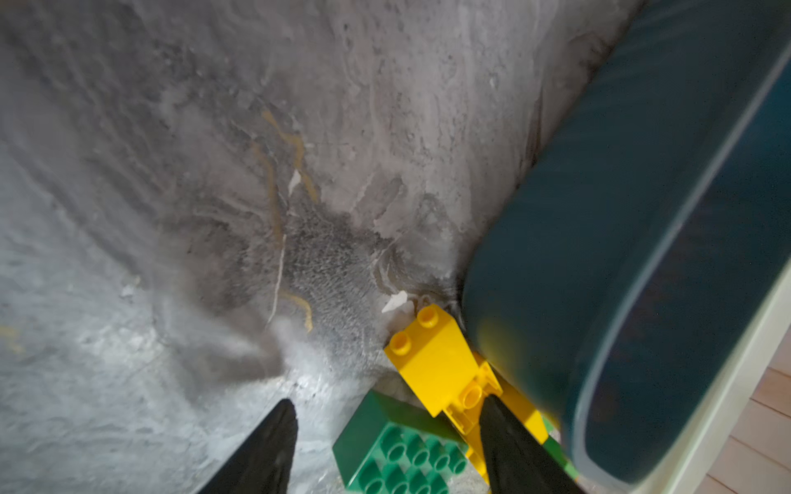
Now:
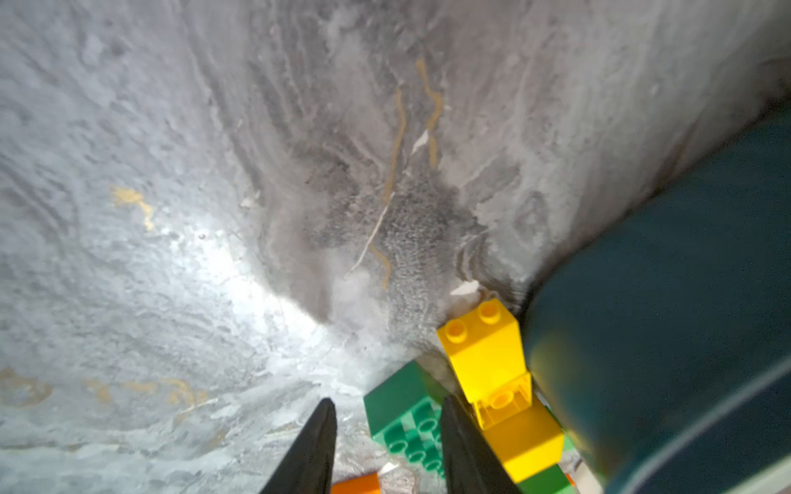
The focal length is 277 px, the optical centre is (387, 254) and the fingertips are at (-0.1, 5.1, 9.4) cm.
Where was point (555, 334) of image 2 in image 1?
[486, 316]
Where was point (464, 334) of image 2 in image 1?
[407, 345]
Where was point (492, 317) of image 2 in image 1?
[431, 320]
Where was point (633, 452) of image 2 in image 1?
[565, 400]
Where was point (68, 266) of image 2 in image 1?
out of view
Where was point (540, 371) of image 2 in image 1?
[492, 356]
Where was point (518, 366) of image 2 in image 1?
[469, 359]
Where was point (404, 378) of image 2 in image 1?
[365, 411]
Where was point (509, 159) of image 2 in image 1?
[387, 173]
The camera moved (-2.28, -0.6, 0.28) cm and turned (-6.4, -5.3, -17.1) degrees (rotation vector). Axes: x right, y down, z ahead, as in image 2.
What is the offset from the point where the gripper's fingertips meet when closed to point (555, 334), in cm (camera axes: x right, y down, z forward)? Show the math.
In image 1: (486, 316)
Lens distortion: small
With the camera's turn undone = (486, 316) rotated by (6.4, 5.3, 17.1) degrees = (494, 316)
Parallax in x = 494 - 555 = -61 px
Pixels from centre = 494 - 387 = 107 px
Depth = (focal length · move right - pixels from centre · move ahead) / parallax = (277 · (-2.28) - 107 · 0.28) / (-61) = (-631.56 - 29.96) / (-61) = -661.52 / (-61) = 10.8 cm
Right of the camera ≈ 6.5 cm
Down from the camera ≈ 2.9 cm
From the fingertips = (right, down, depth) - fingertips = (6.5, 2.9, 10.8) - (-0.1, 5.1, 9.4) = (6.6, -2.2, 1.4) cm
Between the fingers? no
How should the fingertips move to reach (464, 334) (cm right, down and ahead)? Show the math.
In image 1: (407, 345)
Lens distortion: small
With the camera's turn undone = (407, 345) rotated by (6.4, 5.3, 17.1) degrees = (409, 318)
Parallax in x = 409 - 464 = -55 px
Pixels from centre = 409 - 387 = 22 px
Depth = (focal length · move right - pixels from centre · move ahead) / parallax = (277 · (-2.28) - 22 · 0.28) / (-55) = (-631.56 - 6.16) / (-55) = -637.72 / (-55) = 11.6 cm
Right of the camera ≈ 3.2 cm
Down from the camera ≈ 3.1 cm
From the fingertips = (right, down, depth) - fingertips = (3.2, 3.1, 11.6) - (-0.1, 5.1, 9.4) = (3.3, -2.0, 2.2) cm
Between the fingers? no
